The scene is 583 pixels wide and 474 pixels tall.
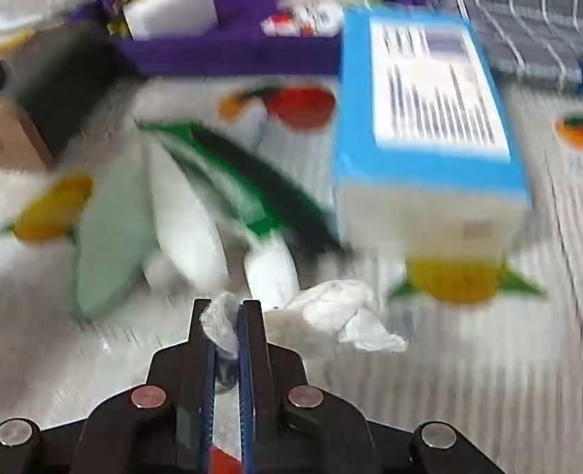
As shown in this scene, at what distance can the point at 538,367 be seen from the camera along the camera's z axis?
0.558 feet

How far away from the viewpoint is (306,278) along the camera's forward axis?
0.682 ft

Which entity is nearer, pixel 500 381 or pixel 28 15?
pixel 500 381

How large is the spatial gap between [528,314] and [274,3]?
14.22 inches

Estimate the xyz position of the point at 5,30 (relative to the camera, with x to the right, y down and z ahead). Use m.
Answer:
(-0.393, -0.287, 0.451)

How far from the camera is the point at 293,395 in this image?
0.259ft

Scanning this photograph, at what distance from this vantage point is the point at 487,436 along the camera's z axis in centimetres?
15.6

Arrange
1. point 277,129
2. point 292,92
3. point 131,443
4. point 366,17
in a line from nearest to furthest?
point 131,443, point 366,17, point 277,129, point 292,92

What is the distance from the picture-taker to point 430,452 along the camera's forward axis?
6.5 centimetres

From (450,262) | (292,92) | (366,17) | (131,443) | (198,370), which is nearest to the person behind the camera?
(131,443)

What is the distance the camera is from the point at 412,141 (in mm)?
179

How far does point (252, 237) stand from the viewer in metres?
0.198

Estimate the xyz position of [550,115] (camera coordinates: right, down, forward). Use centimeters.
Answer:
(19.5, -8.3, 26.7)

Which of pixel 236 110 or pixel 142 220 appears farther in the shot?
pixel 236 110

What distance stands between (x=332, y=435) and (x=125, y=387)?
142 mm

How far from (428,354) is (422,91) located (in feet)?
0.406

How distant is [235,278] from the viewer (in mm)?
204

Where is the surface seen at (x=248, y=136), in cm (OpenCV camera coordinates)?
(-2.7, -6.5, 27.4)

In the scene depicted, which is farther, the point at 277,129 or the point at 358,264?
the point at 277,129

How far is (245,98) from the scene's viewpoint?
0.299 metres

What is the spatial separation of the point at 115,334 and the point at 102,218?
6.1 centimetres

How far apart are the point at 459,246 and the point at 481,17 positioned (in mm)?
229

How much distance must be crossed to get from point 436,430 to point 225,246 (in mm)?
148
